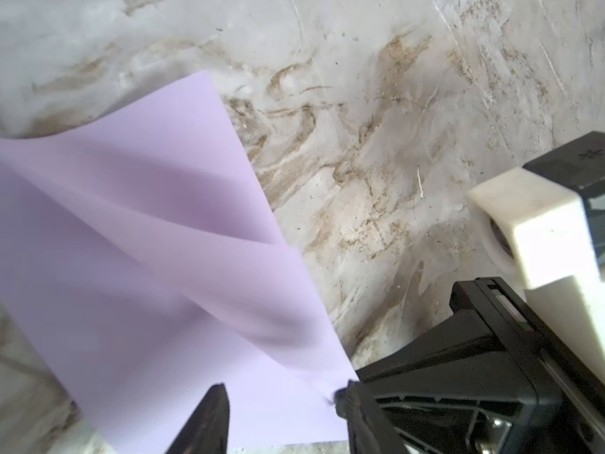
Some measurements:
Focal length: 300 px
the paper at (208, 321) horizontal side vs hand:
left
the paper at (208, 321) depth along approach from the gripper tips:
29 millimeters
